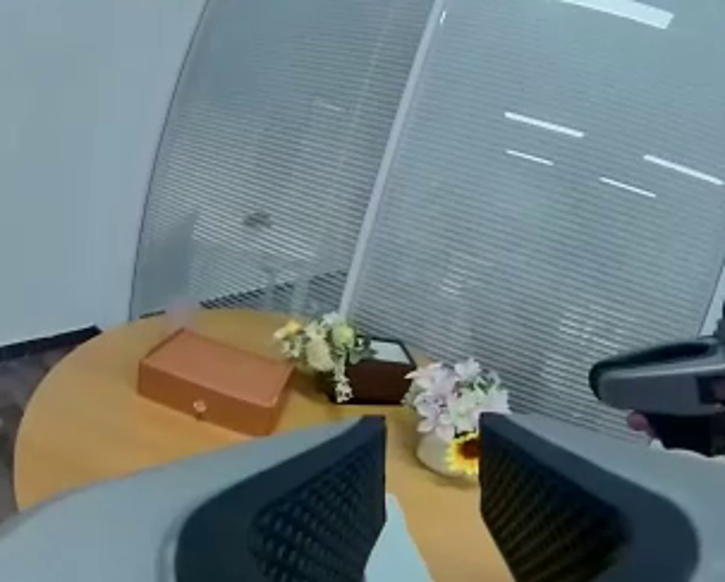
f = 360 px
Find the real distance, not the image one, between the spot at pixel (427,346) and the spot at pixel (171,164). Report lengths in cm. ~136.9 centimeters
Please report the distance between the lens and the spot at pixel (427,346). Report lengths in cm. ~118.3 centimeters
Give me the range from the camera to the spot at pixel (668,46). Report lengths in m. ~0.707 meters
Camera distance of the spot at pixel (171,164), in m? ~1.547 meters
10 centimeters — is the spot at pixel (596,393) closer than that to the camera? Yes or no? no
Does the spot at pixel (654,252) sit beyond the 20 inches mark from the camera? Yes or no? yes
